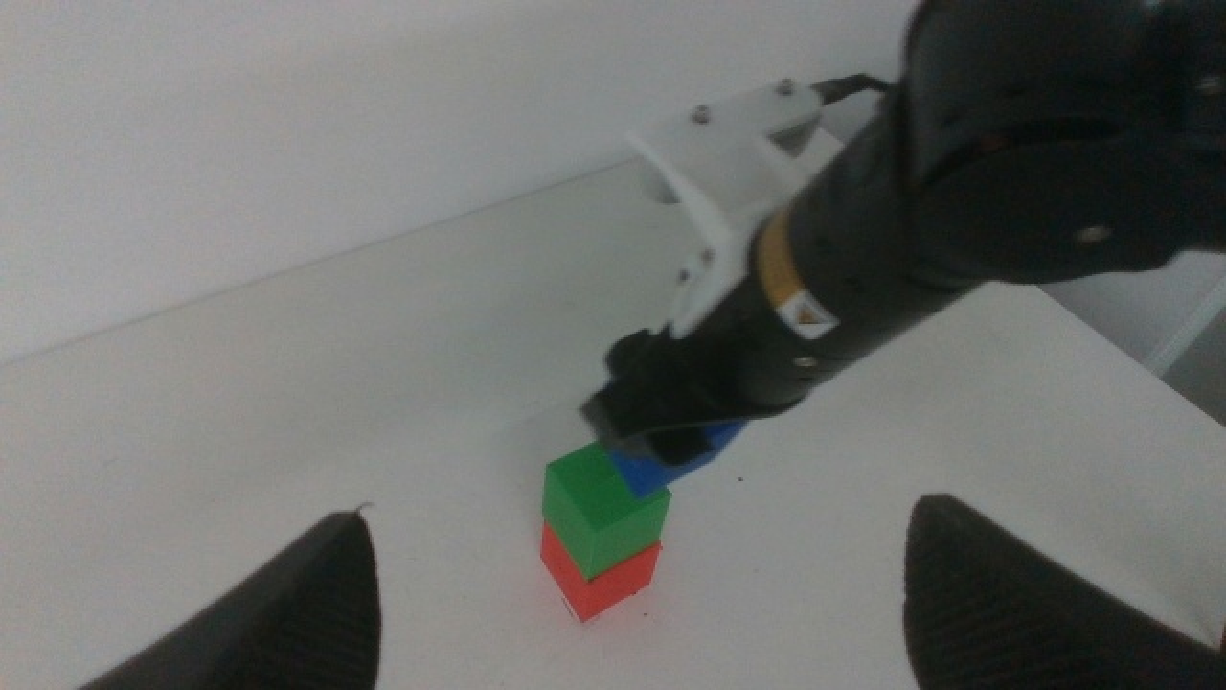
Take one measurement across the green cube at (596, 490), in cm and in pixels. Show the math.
Actual span ≈ 6.6 cm
Edge pixels: (571, 452), (637, 551)
Apparent span = √((637 - 571)² + (551 - 452)²) = 119 px
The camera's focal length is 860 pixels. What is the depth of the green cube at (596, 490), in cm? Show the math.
Distance from the camera = focal length · actual span / apparent span = 860 · 6.6 / 119 = 47.7 cm
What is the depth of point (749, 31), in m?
0.798
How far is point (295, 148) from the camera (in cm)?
62.0
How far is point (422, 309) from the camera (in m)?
0.666
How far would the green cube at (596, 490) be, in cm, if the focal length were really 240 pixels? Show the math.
Distance from the camera = focal length · actual span / apparent span = 240 · 6.6 / 119 = 13.3 cm
